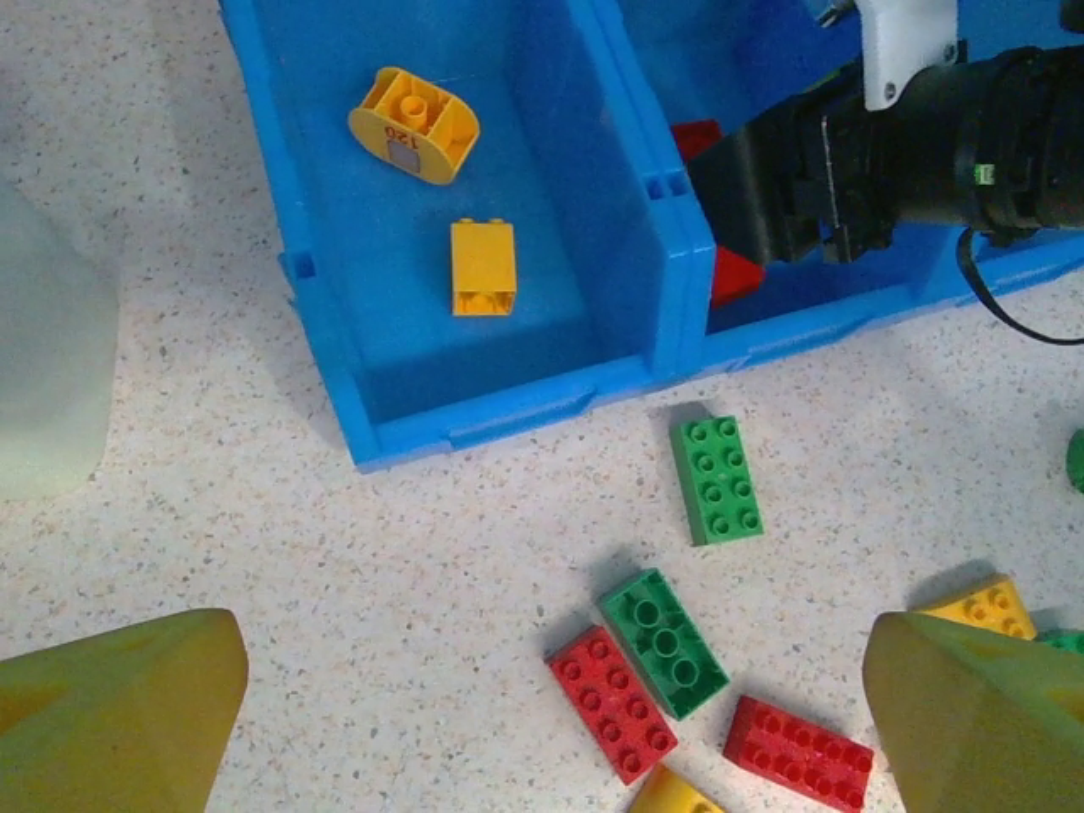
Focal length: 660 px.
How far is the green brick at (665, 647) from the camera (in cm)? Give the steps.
True span ≈ 6.5 cm
Edge pixels: (625, 585), (702, 703)
Apparent span = √((702 - 625)² + (703 - 585)²) = 141 px
Distance = focal length · true span / apparent span = 660 · 6.5 / 141 = 30.4 cm
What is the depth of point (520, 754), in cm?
31.1
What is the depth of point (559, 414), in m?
0.323
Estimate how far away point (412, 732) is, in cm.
30.7
